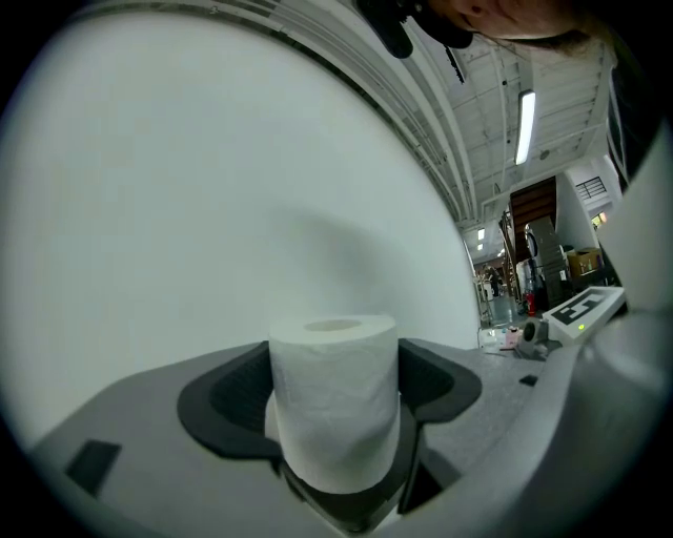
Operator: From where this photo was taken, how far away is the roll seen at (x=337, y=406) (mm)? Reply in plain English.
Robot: The depth of the roll seen at (x=337, y=406) is 58 mm.
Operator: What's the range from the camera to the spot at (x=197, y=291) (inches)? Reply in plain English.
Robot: The distance from the camera to the spot at (x=197, y=291) is 4.2 in.
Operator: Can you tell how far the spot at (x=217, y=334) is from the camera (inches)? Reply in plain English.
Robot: In this image, the depth of the spot at (x=217, y=334) is roughly 4.2 in.
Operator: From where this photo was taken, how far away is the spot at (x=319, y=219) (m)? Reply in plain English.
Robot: Seen from the camera, the spot at (x=319, y=219) lies at a depth of 0.217 m.
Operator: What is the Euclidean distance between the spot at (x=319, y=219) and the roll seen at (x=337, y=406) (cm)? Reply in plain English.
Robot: A straight line from the spot at (x=319, y=219) to the roll seen at (x=337, y=406) would be 20.8 cm long.
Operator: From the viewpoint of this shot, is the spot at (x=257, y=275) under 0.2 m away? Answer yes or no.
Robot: Yes
